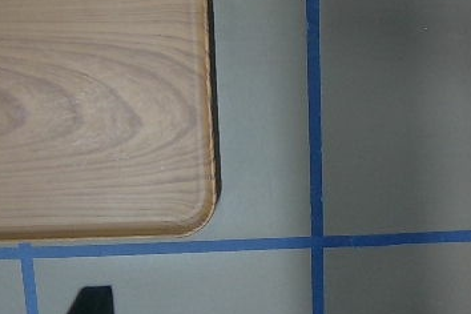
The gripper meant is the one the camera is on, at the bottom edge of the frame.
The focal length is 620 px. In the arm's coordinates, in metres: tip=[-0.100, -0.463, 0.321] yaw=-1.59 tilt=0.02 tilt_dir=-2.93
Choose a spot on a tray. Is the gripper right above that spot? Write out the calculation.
Tray: pixel (21, 97)
Spot straight below the gripper: (266, 96)
Gap right in the image ≈ -0.194 m
Gap up in the image ≈ 0.003 m
Image right, in the arm's axes = (cos(yaw), sin(yaw)) = (cos(-1.59), sin(-1.59)) = (-0.019, -1.000)
Image up, in the arm's axes = (-sin(yaw), cos(yaw)) = (1.000, -0.019)
Move = gap right × image right + gap up × image up = -0.194 × (-0.019, -1.000) + 0.003 × (1.000, -0.019) = (0.007, 0.194) m
Goal = tip + move = (-0.100, -0.463) + (0.007, 0.194) = (-0.093, -0.269) m
Distance to move = √(0.007² + 0.194²) = 0.194 m
Lined up (within 0.02 m)? 0.194 ≥ 0.02, so no
